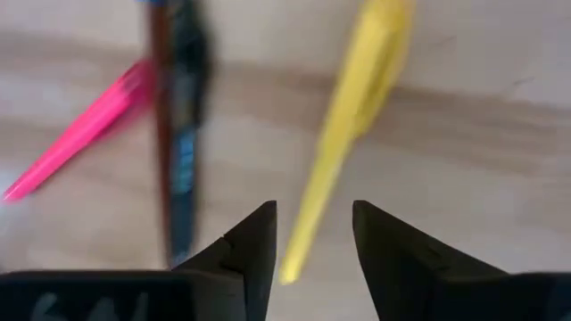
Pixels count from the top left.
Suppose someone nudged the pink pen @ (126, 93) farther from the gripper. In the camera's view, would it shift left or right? left
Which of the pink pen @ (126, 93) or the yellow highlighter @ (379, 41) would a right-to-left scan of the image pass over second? the pink pen
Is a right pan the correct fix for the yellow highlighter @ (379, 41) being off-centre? yes
